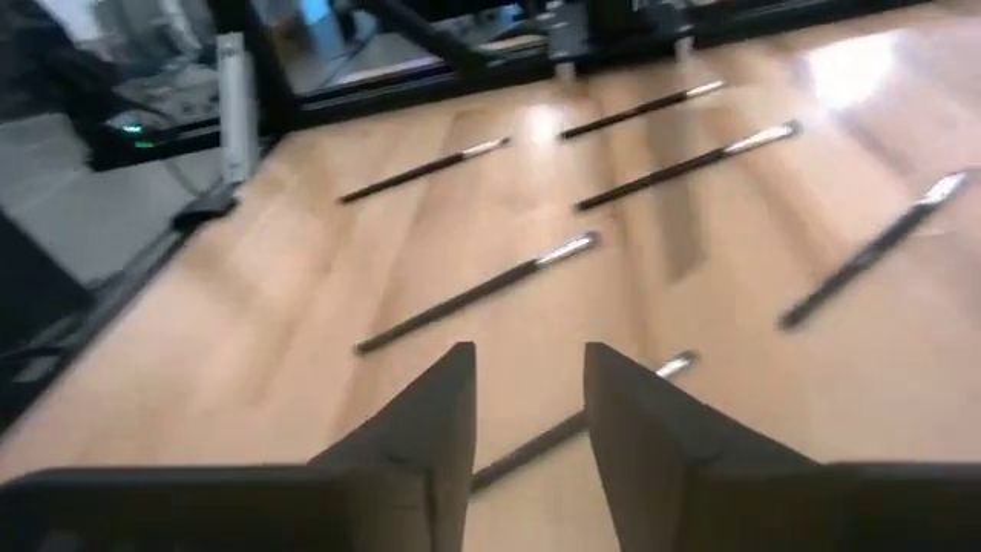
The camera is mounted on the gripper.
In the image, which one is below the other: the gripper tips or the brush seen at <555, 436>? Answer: the brush seen at <555, 436>
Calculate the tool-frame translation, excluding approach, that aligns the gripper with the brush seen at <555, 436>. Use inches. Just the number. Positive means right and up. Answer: 0.6, -2.6
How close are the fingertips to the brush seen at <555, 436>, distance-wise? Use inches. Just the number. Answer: 3.5
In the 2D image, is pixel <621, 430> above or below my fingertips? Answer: below
